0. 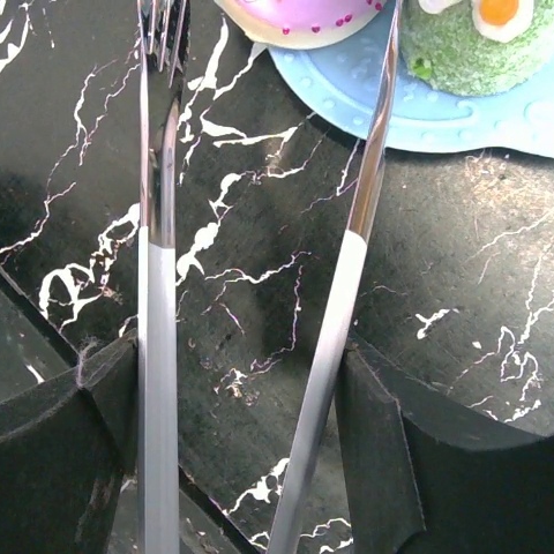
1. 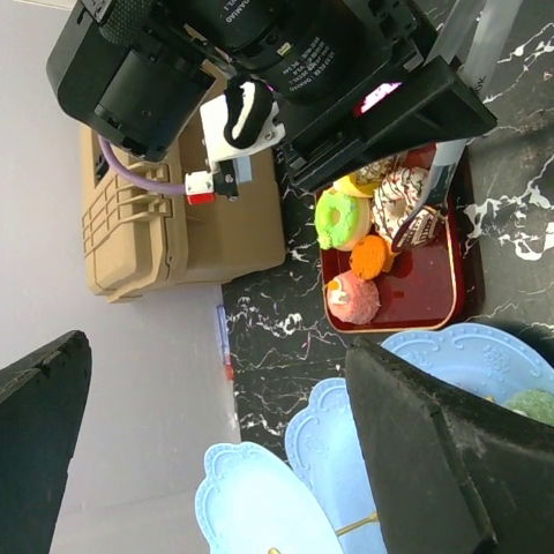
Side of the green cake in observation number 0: right.
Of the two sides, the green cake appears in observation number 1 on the right.
